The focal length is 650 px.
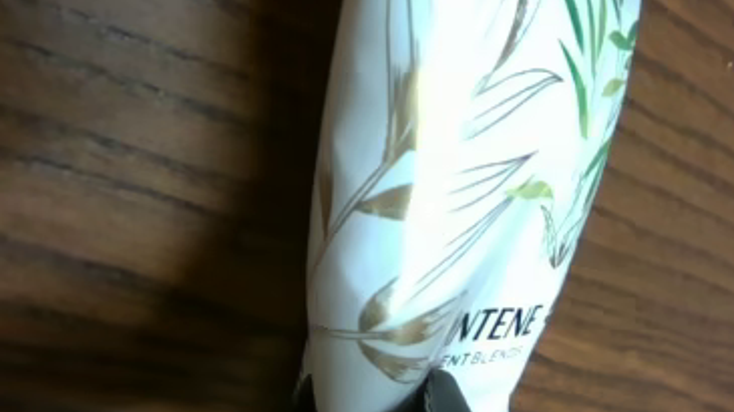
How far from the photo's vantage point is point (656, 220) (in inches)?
6.47

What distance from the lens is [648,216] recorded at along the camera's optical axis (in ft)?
0.531

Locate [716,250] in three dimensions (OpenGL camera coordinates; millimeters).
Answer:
(100, -13, -185)

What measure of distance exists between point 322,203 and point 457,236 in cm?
1.8

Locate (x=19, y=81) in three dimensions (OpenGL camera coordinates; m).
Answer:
(-0.043, 0.016, -0.080)

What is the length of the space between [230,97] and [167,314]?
3.4 cm

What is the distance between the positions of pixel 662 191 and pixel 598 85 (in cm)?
7.3

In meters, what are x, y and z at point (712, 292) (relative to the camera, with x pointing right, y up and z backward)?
(0.101, -0.025, -0.191)

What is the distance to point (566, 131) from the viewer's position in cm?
9.7

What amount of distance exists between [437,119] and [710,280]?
14.5cm

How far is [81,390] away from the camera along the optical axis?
96mm

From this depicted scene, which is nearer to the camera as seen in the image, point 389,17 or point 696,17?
point 389,17

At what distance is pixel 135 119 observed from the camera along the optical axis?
0.292ft

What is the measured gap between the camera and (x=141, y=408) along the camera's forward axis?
10.2 centimetres

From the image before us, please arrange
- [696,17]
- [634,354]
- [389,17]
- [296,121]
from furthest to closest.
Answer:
[634,354]
[696,17]
[296,121]
[389,17]

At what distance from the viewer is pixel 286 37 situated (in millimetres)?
97

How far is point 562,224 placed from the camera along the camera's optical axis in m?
0.104

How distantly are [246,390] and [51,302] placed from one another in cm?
3.6

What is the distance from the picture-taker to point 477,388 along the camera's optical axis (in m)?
0.103

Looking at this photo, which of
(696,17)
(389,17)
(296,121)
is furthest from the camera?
(696,17)

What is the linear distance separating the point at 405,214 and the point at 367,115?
1.3 cm

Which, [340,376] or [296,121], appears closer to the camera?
[340,376]

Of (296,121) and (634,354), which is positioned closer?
(296,121)
